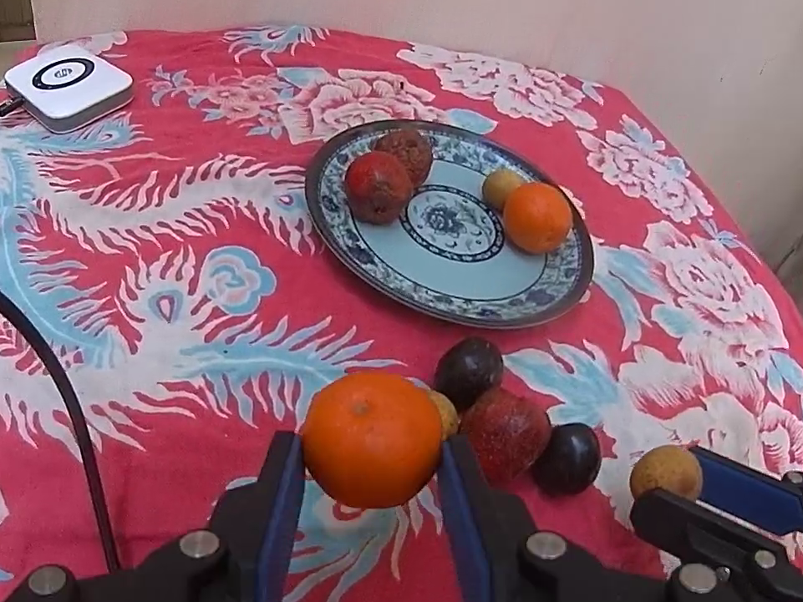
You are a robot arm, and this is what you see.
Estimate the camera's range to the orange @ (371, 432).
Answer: Around 11.0 cm.
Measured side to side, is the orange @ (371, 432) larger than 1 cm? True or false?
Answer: True.
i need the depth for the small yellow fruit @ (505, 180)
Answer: Around 25.3 cm.
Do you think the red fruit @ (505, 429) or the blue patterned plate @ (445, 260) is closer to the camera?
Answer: The red fruit.
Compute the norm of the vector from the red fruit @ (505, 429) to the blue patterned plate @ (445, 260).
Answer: Around 10.0 cm.
